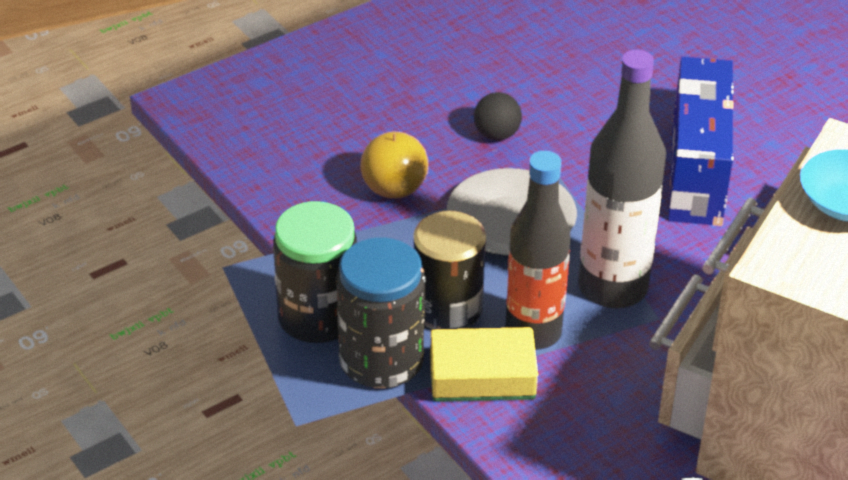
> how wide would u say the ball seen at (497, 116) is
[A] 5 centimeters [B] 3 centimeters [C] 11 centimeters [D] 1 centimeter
A
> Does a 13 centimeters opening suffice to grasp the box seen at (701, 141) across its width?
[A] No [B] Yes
B
